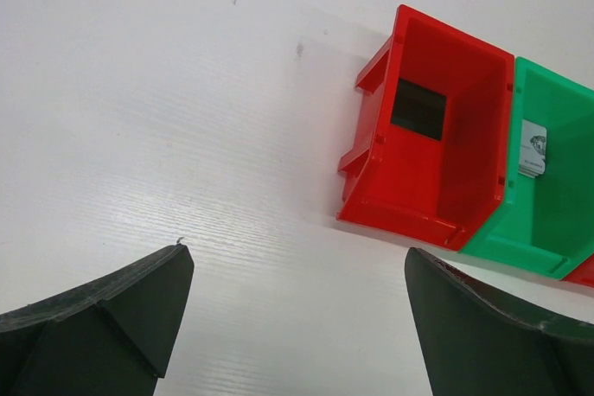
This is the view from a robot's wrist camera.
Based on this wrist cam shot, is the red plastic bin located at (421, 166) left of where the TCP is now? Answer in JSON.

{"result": false}

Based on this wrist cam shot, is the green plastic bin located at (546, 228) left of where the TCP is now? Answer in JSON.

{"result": false}

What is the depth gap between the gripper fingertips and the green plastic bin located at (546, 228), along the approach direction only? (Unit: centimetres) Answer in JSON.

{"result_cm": 15.3}

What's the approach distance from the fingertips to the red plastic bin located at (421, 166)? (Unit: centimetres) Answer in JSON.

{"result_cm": 19.2}

